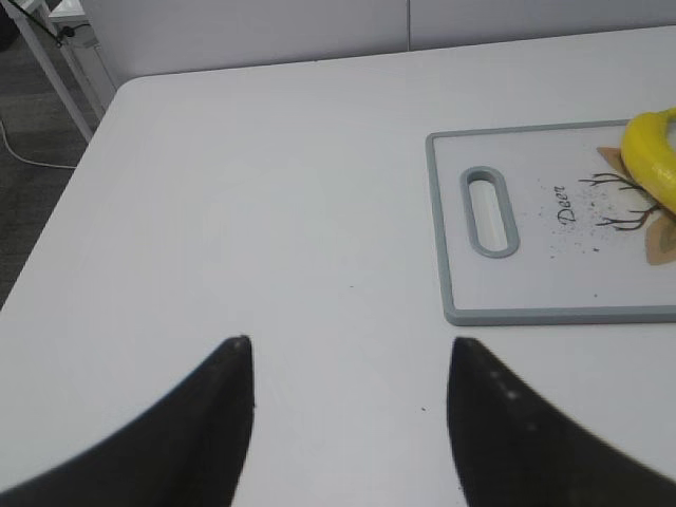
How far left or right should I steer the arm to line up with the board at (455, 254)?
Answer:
9.2 centimetres right
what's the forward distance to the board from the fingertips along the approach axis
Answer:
30.2 centimetres
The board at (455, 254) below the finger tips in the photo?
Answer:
no
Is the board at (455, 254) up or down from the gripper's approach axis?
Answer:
down
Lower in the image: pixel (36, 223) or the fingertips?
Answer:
the fingertips
